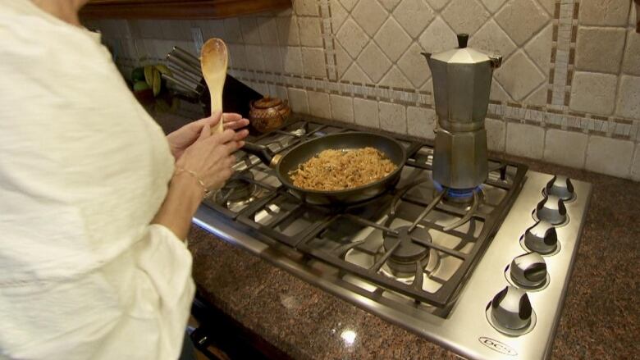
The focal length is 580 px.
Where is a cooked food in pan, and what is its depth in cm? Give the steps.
Location: (342, 169)
Edges: (290, 176), (395, 164)
Size in the image = sqrt((395 - 290)^2 + (176 - 164)^2) = 106 px
Real size ≈ 22.6 cm
Distance from the camera = focal length * real size / size in the image = 580 * 22.6 / 106 = 123.7 cm
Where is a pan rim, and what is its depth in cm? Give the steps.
Location: (345, 190)
Edges: (279, 179), (405, 154)
Size in the image = sqrt((405 - 279)^2 + (179 - 154)^2) = 128 px
Real size ≈ 25.8 cm
Distance from the camera = focal length * real size / size in the image = 580 * 25.8 / 128 = 116.9 cm
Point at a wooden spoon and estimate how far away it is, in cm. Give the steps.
Location: (215, 74)
Edges: (213, 38), (217, 132)
Size in the image = sqrt((217 - 213)^2 + (132 - 38)^2) = 94 px
Real size ≈ 20.4 cm
Distance from the camera = focal length * real size / size in the image = 580 * 20.4 / 94 = 125.9 cm
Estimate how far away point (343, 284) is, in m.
0.99
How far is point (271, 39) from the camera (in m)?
1.60
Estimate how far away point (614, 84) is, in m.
1.11
